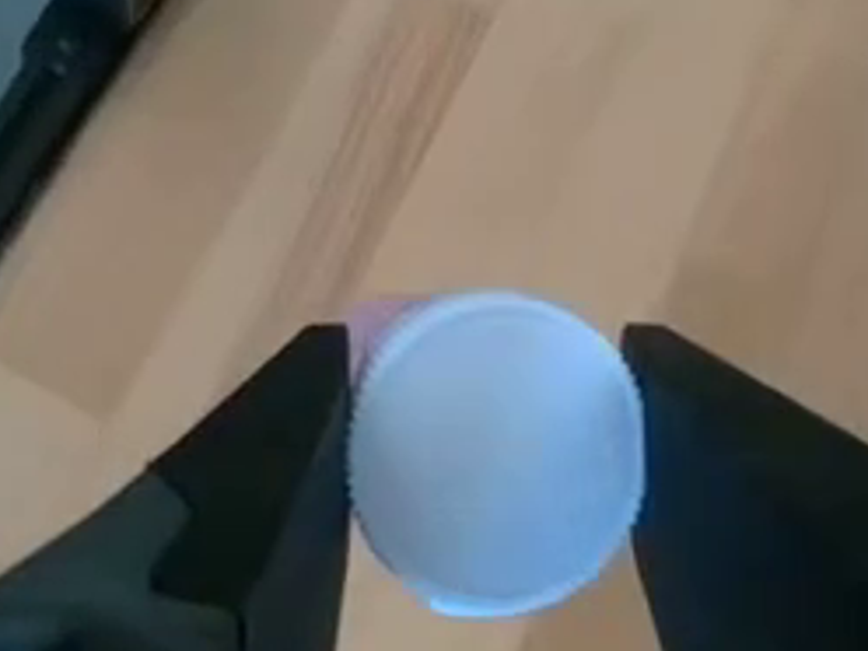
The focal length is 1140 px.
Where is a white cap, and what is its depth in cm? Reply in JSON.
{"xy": [495, 411], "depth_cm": 9.5}
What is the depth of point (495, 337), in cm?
9.6
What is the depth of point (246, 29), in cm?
37.3
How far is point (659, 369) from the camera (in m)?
0.10
